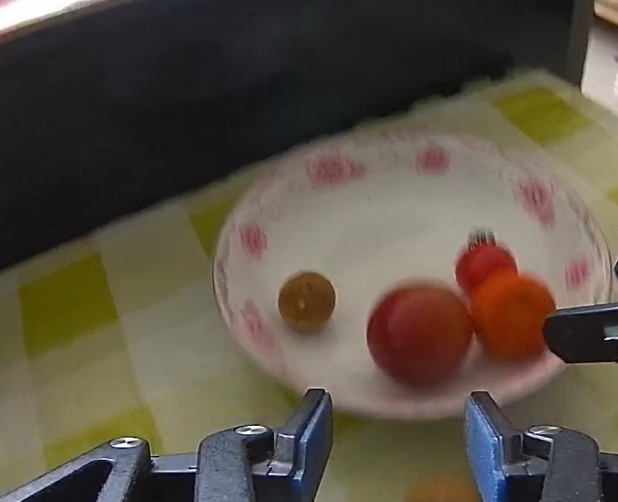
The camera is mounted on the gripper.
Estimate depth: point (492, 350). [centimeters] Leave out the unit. 22.2
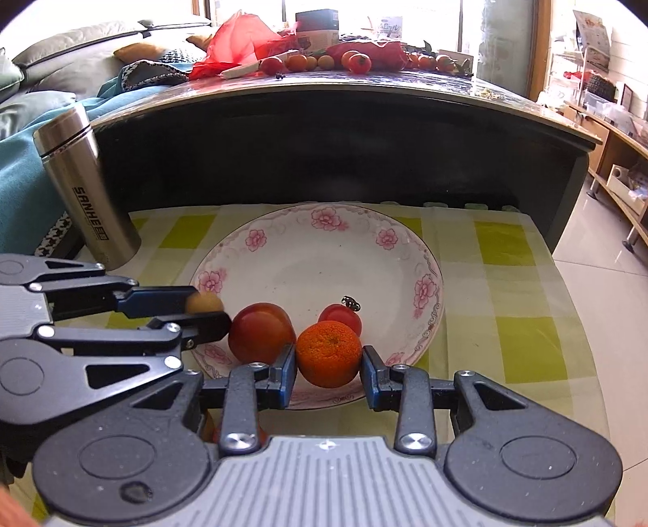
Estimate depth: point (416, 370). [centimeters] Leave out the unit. 9.6
